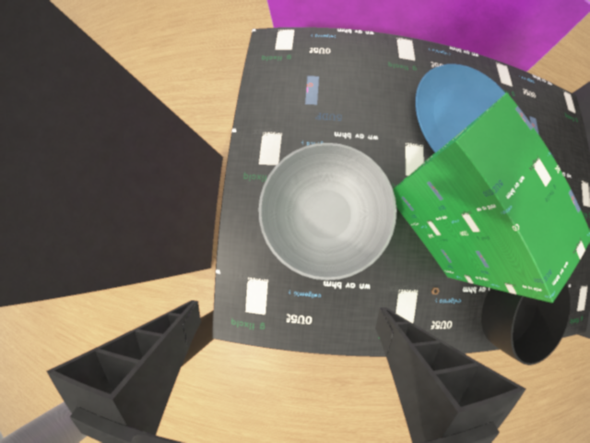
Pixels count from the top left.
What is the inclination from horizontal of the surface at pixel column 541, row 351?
~89 degrees
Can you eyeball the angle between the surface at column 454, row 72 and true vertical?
~69 degrees
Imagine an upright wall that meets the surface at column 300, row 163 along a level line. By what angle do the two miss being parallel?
~29 degrees
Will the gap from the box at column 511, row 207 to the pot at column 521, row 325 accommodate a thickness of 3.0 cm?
yes
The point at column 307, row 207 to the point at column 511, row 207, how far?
~25.6 cm
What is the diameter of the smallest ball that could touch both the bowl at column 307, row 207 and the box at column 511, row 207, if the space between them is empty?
~0.7 cm
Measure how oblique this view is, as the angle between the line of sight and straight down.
~7 degrees
